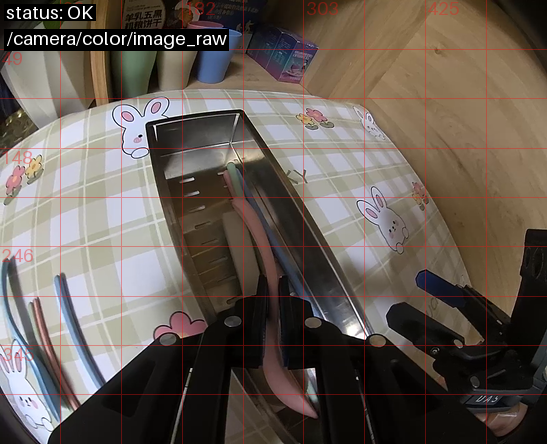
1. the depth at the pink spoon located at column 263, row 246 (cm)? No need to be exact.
14 centimeters
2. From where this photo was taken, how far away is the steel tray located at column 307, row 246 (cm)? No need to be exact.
15 centimeters
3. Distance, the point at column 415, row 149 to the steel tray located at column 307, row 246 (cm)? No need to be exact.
41 centimeters
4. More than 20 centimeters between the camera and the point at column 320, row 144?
yes
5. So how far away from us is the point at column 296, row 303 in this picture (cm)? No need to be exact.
9 centimeters
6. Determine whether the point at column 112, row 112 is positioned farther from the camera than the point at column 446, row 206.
no
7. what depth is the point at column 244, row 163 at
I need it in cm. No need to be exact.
20 centimeters
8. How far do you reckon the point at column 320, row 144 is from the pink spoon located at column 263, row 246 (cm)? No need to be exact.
20 centimeters
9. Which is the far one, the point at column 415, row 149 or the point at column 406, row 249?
the point at column 415, row 149
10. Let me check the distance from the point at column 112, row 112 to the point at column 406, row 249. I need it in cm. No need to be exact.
42 centimeters
